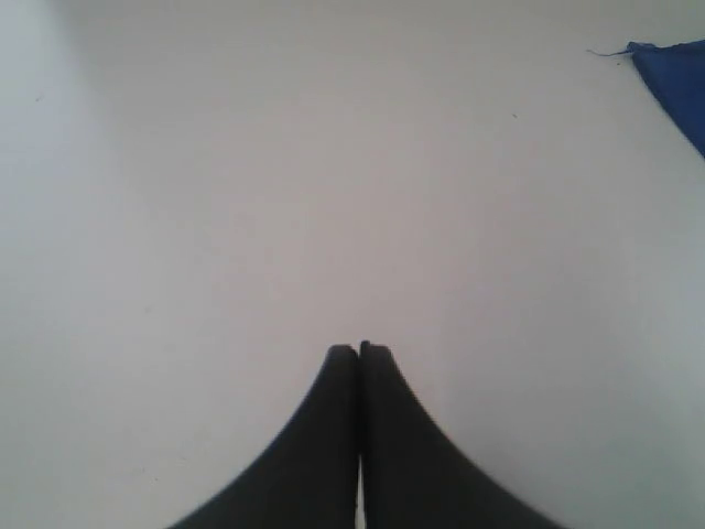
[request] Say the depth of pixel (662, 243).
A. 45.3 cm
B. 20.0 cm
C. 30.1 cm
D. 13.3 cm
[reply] C
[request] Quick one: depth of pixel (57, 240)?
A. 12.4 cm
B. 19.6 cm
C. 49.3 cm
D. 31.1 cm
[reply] D
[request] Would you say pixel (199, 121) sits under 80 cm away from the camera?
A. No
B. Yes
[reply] B
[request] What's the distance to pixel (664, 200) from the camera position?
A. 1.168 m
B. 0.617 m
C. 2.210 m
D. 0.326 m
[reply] D
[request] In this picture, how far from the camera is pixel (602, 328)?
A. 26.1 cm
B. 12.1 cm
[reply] A
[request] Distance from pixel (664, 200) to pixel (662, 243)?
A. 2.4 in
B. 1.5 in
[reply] B
